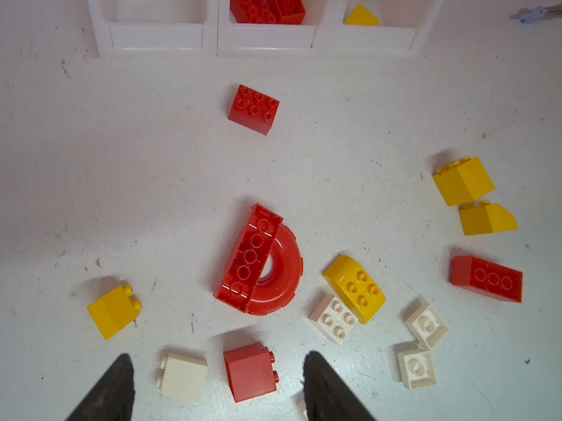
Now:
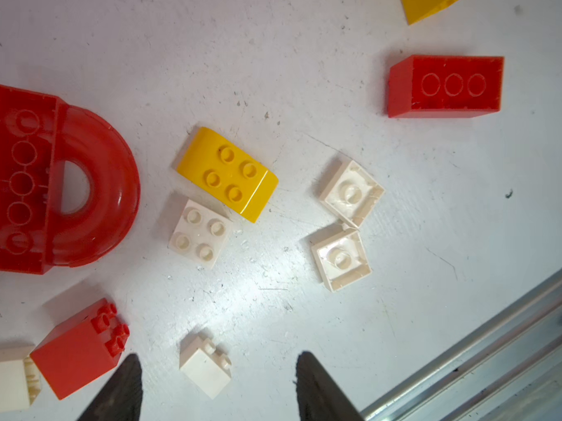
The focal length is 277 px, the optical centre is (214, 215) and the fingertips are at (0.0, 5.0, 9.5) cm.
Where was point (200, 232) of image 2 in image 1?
[339, 318]
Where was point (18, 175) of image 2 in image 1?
[250, 251]
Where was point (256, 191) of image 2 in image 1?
[374, 304]
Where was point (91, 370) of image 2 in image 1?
[261, 388]
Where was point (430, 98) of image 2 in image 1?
[480, 282]
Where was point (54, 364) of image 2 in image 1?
[240, 374]
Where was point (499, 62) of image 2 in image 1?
[520, 274]
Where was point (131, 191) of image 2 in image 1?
[297, 279]
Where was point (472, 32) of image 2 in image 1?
[501, 251]
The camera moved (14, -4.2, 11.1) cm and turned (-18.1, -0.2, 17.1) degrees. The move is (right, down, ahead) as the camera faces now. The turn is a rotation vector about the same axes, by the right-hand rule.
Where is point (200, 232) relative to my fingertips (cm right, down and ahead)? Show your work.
Same point in image 1: (339, 318)
Lens distortion: small
With the camera's turn undone = (339, 318) rotated by (18.1, 0.2, -17.1) degrees = (346, 189)
Shift in x = 346 − 200 = 146 px
Pixels from centre = 346 − 214 = 132 px
Depth = (focal length × move right − pixels from centre × move ahead) ÷ shift = (277 × 14 − 132 × 11.1) ÷ 146 = (3878 − 1465.2) ÷ 146 = 2412.8 ÷ 146 = 16.5 cm
Right of the camera = (x − centre x) × depth ÷ focal length = (200 − 214) × 16.5 ÷ 277 = -0.8 cm
Down from the camera = (y − centre y) × depth ÷ focal length = (232 − 215) × 16.5 ÷ 277 = 1.0 cm
From the fingertips = (right, down, depth) − fingertips = (-0.8, 1.0, 16.5) − (0.0, 5.0, 9.5) = (-0.8, -4.0, 7.0) cm
Between the fingers? no
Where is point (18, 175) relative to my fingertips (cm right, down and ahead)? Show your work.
Same point in image 1: (250, 251)
Lens distortion: small
With the camera's turn undone = (250, 251) rotated by (18.1, 0.2, -17.1) degrees = (247, 151)
Shift in x = 247 − 18 = 229 px
Pixels from centre = 247 − 214 = 33 px
Depth = (focal length × move right − pixels from centre × move ahead) ÷ shift = (277 × 14 − 33 × 11.1) ÷ 229 = (3878 − 366.3) ÷ 229 = 3511.7 ÷ 229 = 15.3 cm
Right of the camera = (x − centre x) × depth ÷ focal length = (18 − 214) × 15.3 ÷ 277 = -10.8 cm
Down from the camera = (y − centre y) × depth ÷ focal length = (175 − 215) × 15.3 ÷ 277 = -2.2 cm
From the fingertips = (right, down, depth) − fingertips = (-10.8, -2.2, 15.3) − (0.0, 5.0, 9.5) = (-10.8, -7.2, 5.8) cm
Between the fingers? no
